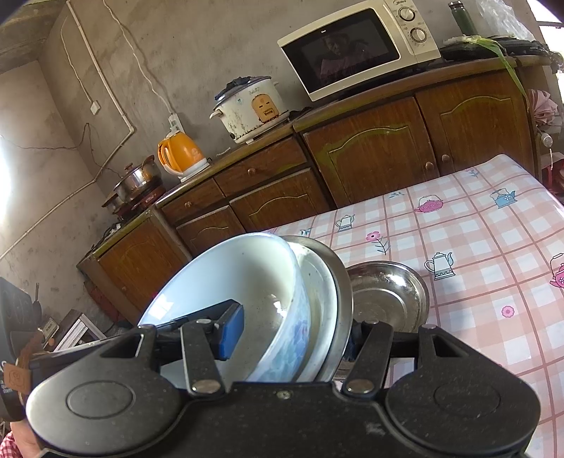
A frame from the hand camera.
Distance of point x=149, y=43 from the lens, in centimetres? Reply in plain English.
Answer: Point x=149, y=43 is at a depth of 107.5 centimetres.
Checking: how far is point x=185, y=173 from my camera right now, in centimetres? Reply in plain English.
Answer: The camera sees point x=185, y=173 at a depth of 113.1 centimetres.
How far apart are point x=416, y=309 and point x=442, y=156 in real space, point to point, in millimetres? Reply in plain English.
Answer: Straight-line distance, point x=416, y=309 to point x=442, y=156: 574 millimetres.
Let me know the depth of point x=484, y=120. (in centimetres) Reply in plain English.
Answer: The camera is separated from point x=484, y=120 by 53.0 centimetres.
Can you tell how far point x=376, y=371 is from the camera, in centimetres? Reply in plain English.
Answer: Looking through the camera, point x=376, y=371 is about 6.5 centimetres away.
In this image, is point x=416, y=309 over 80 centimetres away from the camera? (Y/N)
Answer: N
